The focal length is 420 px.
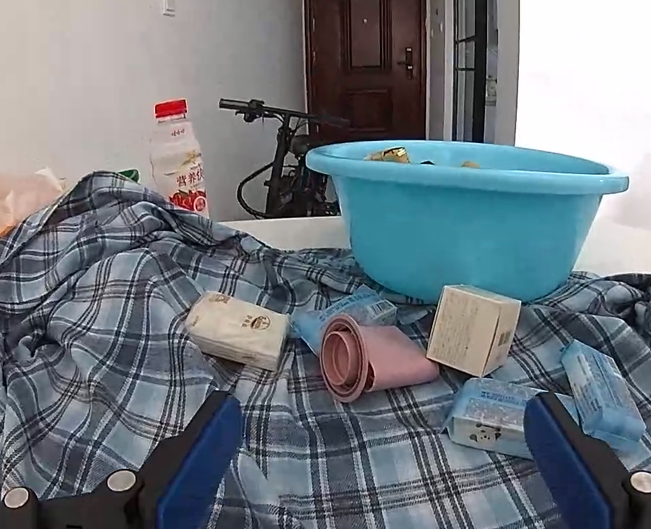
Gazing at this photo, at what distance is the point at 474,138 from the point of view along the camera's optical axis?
8.139 feet

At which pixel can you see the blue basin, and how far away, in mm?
[469, 222], 271 mm

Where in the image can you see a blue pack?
[344, 316]

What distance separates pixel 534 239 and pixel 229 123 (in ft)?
6.126

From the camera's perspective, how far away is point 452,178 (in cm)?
24.1

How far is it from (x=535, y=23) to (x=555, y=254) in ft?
4.804

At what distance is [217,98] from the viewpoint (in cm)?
172.6

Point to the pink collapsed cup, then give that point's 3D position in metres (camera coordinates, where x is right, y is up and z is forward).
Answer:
(368,357), at (0.025, -0.055, 0.242)

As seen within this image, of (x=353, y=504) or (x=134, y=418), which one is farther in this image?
(x=134, y=418)

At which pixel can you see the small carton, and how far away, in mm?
(473, 330), 246 mm

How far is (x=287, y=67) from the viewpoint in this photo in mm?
3127

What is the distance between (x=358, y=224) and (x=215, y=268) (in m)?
0.147

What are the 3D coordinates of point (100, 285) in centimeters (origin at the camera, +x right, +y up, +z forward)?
(-19.1, -1.5, 31.4)

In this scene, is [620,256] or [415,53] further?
[415,53]

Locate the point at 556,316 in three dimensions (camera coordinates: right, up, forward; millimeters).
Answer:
(176, -39, 282)

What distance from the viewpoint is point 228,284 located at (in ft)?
1.258

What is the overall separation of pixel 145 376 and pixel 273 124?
8.906ft

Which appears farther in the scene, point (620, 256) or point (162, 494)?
point (620, 256)

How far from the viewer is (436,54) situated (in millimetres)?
3319

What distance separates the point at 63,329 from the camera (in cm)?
27.5

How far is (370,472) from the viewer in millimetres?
209

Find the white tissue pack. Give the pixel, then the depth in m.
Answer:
(239, 330), 0.293 m
